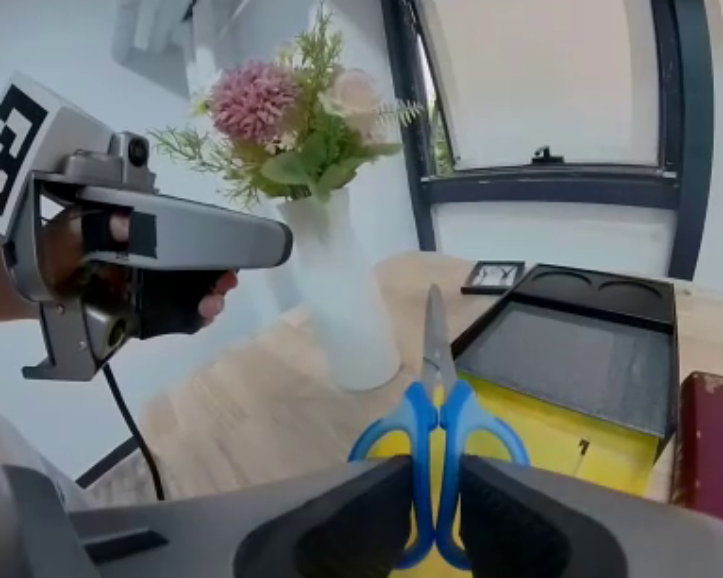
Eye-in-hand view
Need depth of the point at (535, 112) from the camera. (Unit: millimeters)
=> Somewhere near 793 mm.
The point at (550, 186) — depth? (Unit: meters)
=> About 0.733 m from the camera.
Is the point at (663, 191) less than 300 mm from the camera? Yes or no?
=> No
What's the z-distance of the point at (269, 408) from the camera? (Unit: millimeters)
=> I'd say 373 mm.
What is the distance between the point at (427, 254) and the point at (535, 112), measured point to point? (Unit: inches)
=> It's about 25.7 in.
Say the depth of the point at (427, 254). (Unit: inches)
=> It's 31.6 in away.
